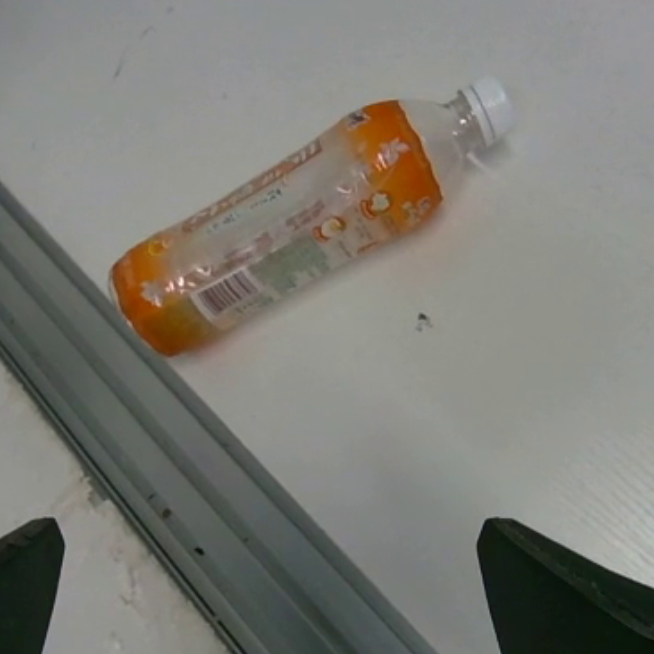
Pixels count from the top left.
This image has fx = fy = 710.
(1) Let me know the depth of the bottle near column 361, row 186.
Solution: I'd say 34.0 cm.
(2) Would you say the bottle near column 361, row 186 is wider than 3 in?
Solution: No
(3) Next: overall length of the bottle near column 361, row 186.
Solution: Approximately 22.6 cm.
